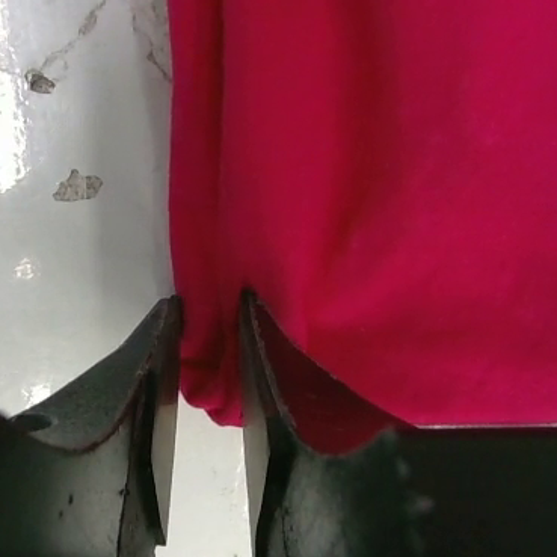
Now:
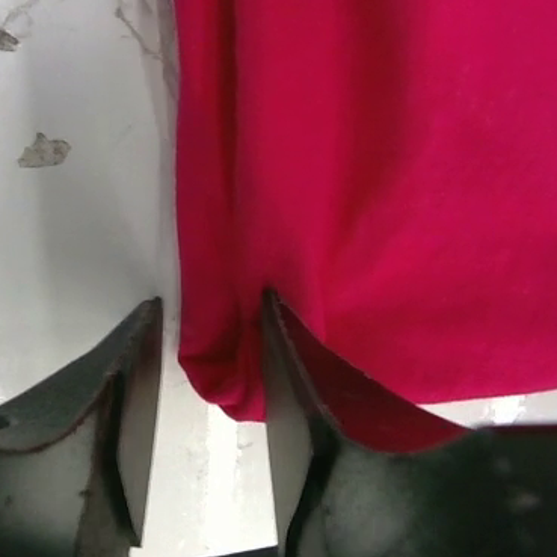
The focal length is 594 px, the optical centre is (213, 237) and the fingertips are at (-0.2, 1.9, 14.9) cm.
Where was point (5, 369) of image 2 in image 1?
[41, 381]
